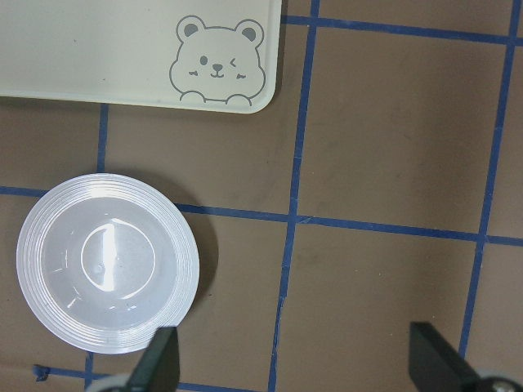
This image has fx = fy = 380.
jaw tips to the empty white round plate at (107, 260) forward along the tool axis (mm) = 319
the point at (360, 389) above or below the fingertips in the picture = below
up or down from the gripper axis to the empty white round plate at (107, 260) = down
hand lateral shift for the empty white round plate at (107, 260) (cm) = left 21
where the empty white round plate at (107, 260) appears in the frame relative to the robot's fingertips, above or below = above
